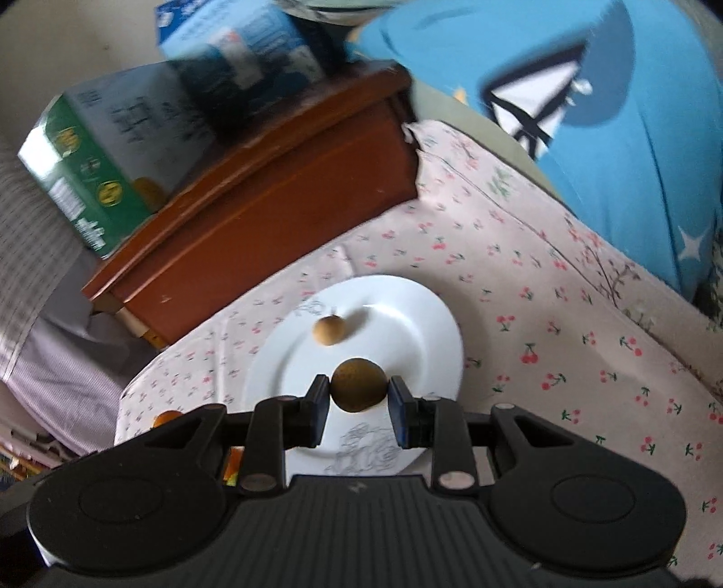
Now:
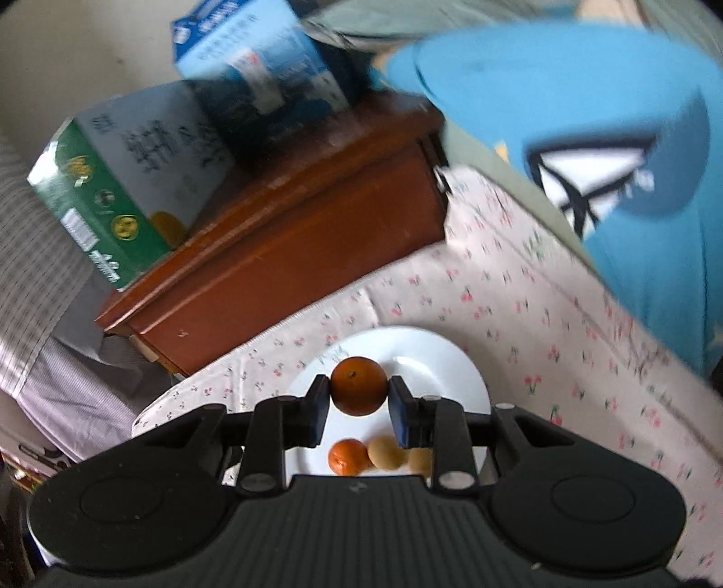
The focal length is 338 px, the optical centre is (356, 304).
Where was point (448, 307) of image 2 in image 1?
[421, 256]
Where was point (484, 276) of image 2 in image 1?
[456, 225]
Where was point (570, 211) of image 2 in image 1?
[523, 138]
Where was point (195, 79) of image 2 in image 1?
[178, 59]
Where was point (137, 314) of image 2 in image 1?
[121, 280]
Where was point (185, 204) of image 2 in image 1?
[167, 173]
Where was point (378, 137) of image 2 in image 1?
[348, 97]
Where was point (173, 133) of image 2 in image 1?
[157, 108]
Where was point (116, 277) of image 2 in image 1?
[101, 244]
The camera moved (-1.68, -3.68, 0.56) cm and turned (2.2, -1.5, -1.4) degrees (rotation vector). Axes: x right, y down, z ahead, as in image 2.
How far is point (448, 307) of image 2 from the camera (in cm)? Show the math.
Match in image 1: (421, 256)
Lens distortion: small
With the camera's turn undone = (421, 256) rotated by (-2.2, 1.5, 1.4) degrees = (431, 271)
Parallax in y = 271 - 307 = -36 px
Pixels from centre = 271 - 304 = -33 px
Depth = (focal length * move down - pixels from centre * move ahead) / parallax = (338 * (-3.68) - (-33) * 0.56) / (-36) = (-1243.84 - (-18.48)) / (-36) = -1225.36 / (-36) = 34.0 cm
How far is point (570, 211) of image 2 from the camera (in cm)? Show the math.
Match in image 1: (523, 138)
Lens distortion: too large to triangulate
Estimated depth ~ 16.2 cm
